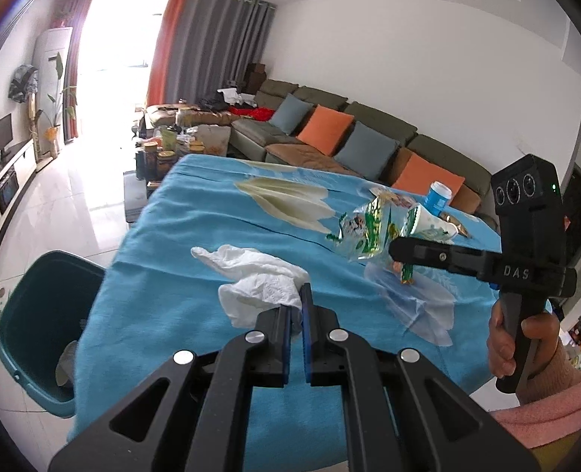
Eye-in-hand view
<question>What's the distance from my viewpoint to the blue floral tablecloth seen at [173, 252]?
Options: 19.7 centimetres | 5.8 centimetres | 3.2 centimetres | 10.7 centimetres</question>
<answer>19.7 centimetres</answer>
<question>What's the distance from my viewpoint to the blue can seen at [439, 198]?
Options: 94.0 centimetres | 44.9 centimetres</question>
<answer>44.9 centimetres</answer>
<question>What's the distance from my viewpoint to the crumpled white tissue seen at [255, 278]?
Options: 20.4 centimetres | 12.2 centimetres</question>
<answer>12.2 centimetres</answer>
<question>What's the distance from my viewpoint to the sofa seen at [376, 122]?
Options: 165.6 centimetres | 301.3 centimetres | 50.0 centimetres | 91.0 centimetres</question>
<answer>165.6 centimetres</answer>
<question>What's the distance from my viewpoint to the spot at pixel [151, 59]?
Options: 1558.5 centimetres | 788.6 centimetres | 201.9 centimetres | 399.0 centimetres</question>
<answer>201.9 centimetres</answer>
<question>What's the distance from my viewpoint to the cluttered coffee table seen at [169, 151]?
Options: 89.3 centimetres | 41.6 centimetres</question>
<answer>89.3 centimetres</answer>
